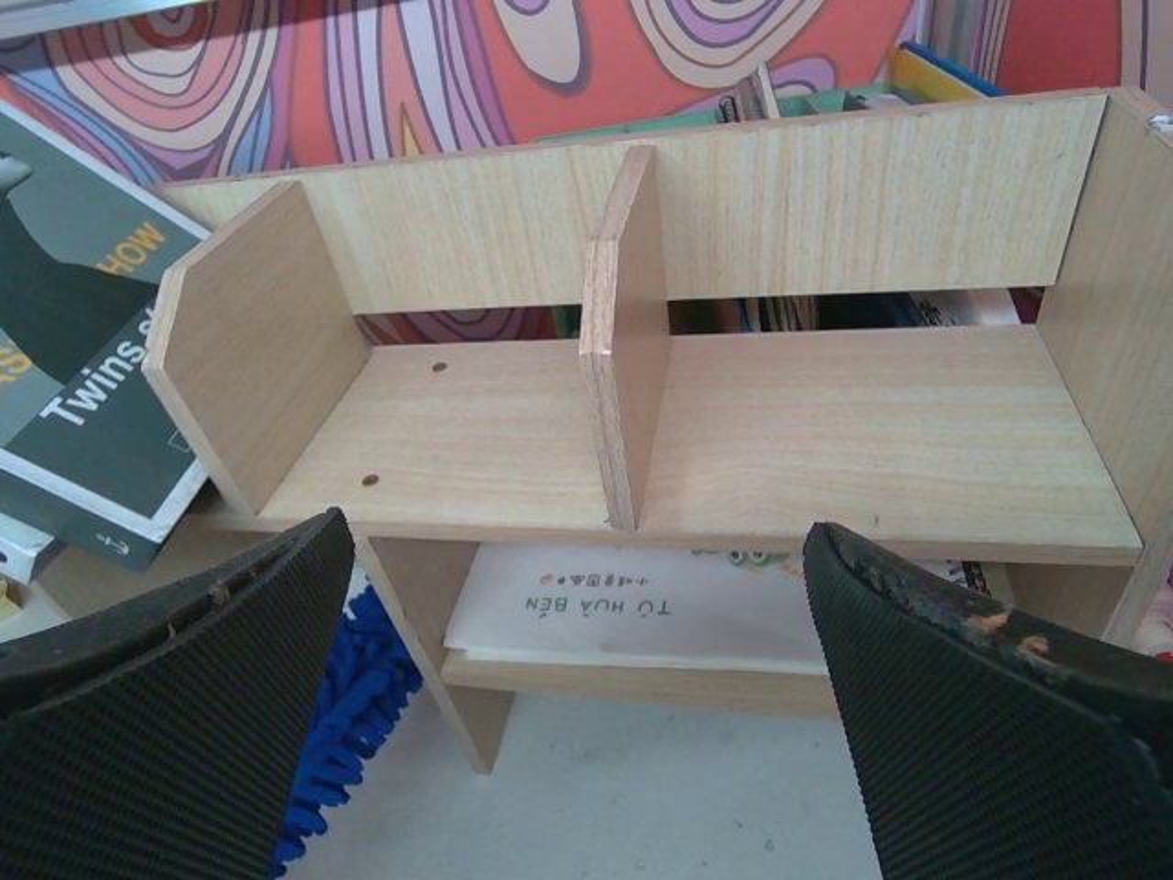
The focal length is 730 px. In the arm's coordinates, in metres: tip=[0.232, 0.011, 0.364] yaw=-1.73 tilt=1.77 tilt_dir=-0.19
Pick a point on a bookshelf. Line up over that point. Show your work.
Bookshelf: pixel (825, 431)
Spot straight below the gripper: (639, 790)
Offset right in the picture ≈ 0.092 m
Offset up in the picture ≈ 0.153 m
Picture right, in the arm's axes = (cos(yaw), sin(yaw)) = (cos(-1.73), sin(-1.73)) = (-0.159, -0.987)
Picture up, in the arm's axes = (-sin(yaw), cos(yaw)) = (0.987, -0.159)
Move = offset right × picture right + offset up × picture up = 0.092 × (-0.159, -0.987) + 0.153 × (0.987, -0.159) = (0.136, -0.115) m
Target = tip + move = (0.232, 0.011) + (0.136, -0.115) = (0.368, -0.104) m
Distance to move = √(0.136² + (-0.115)²) = 0.178 m
Lined up before the move (within 0.02 m)? 0.178 ≥ 0.02, so no
